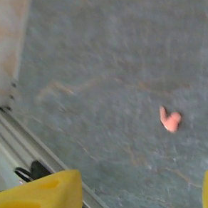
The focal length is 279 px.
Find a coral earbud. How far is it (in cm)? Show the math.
Location: (171, 119)
Endpoints: (160, 116), (179, 124)
Span in the image = sqrt((179 - 160)**2 + (124 - 116)**2) = 21 px
True span ~ 2.4 cm
Distance from the camera = focal length * true span / span in the image = 279 * 2.4 / 21 = 31.9 cm
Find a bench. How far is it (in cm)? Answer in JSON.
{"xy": [125, 24], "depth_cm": 37.2}
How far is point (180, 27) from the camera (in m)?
0.315
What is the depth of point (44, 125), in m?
0.509
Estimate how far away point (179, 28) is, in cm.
31.7
